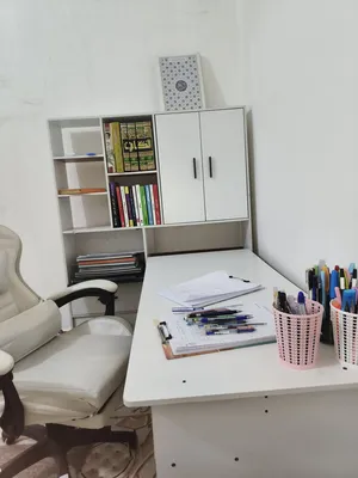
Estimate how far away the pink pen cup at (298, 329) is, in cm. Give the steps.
Opposite edges: (306, 298), (306, 367)
Actual size ≈ 14.6 cm
Size in pixels = 367 − 298 = 69 px
Focal length ≈ 320 px
Depth = focal length × actual size ÷ size in pixels = 320 × 14.6 ÷ 69 = 67.7 cm
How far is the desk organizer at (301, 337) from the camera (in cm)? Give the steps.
Opposite edges: (306, 298), (306, 367)
Actual size ≈ 14.6 cm
Size in pixels = 367 − 298 = 69 px
Depth = focal length × actual size ÷ size in pixels = 320 × 14.6 ÷ 69 = 67.7 cm
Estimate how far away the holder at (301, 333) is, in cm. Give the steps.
Opposite edges: (306, 298), (306, 367)
Actual size ≈ 14.6 cm
Size in pixels = 367 − 298 = 69 px
Depth = focal length × actual size ÷ size in pixels = 320 × 14.6 ÷ 69 = 67.7 cm
